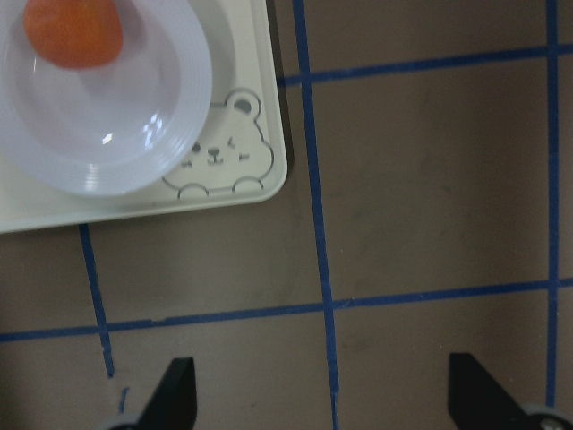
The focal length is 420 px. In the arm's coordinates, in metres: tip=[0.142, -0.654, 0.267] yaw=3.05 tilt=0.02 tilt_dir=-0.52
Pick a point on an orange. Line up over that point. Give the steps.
Orange: at (74, 33)
Where the gripper would land: (306, 243)
Gap right in the image ≈ -0.184 m
Gap up in the image ≈ 0.189 m
Image right, in the arm's axes = (cos(yaw), sin(yaw)) = (cos(3.05), sin(3.05)) = (-0.996, 0.091)
Image up, in the arm's axes = (-sin(yaw), cos(yaw)) = (-0.091, -0.996)
Move = gap right × image right + gap up × image up = -0.184 × (-0.996, 0.091) + 0.189 × (-0.091, -0.996) = (0.166, -0.205) m
New position = tip + move = (0.142, -0.654) + (0.166, -0.205) = (0.308, -0.859) m
Length of the move = √(0.166² + (-0.205)²) = 0.264 m
Already lined up (within 0.02 m)? 0.264 ≥ 0.02, so no
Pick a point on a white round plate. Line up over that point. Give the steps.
White round plate: at (104, 130)
Where the gripper would land: (306, 243)
Gap right in the image ≈ -0.200 m
Gap up in the image ≈ 0.120 m
Image right, in the arm's axes = (cos(yaw), sin(yaw)) = (cos(3.05), sin(3.05)) = (-0.996, 0.091)
Image up, in the arm's axes = (-sin(yaw), cos(yaw)) = (-0.091, -0.996)
Move = gap right × image right + gap up × image up = -0.200 × (-0.996, 0.091) + 0.120 × (-0.091, -0.996) = (0.188, -0.138) m
New position = tip + move = (0.142, -0.654) + (0.188, -0.138) = (0.330, -0.792) m
Length of the move = √(0.188² + (-0.138)²) = 0.233 m
Already lined up (within 0.02 m)? 0.233 ≥ 0.02, so no
